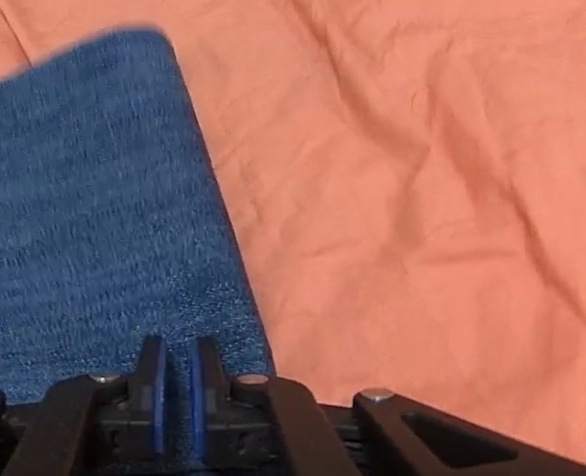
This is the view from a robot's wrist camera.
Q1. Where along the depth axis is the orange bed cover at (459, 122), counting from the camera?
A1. Around 8.7 inches

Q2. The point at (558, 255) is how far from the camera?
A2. Around 6.8 inches

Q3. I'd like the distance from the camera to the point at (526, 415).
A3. Around 5.6 inches

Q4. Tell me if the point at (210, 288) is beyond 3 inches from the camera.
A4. Yes

